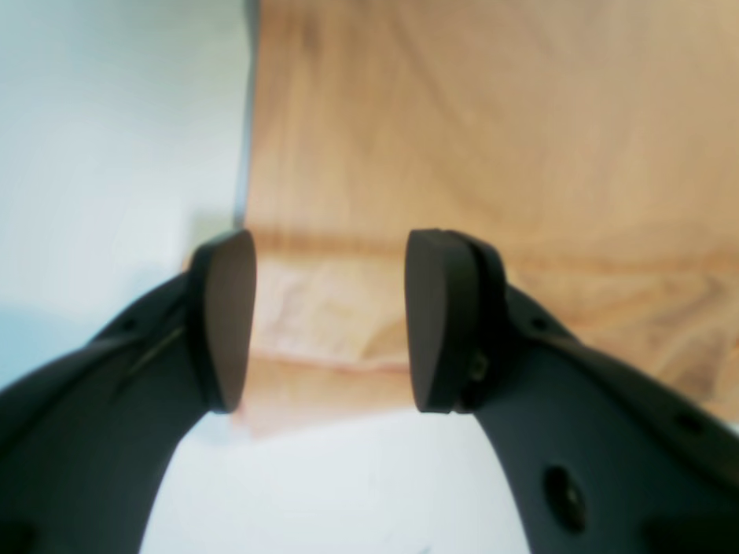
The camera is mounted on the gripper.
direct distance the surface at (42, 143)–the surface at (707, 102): 41.2 centimetres.
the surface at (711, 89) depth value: 32.6 centimetres.
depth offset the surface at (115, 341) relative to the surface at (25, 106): -9.2 centimetres.
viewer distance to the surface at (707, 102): 32.1 centimetres.
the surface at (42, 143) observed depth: 16.4 centimetres.
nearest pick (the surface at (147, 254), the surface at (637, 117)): The surface at (147, 254).
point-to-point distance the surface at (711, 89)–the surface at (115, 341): 41.4 centimetres.
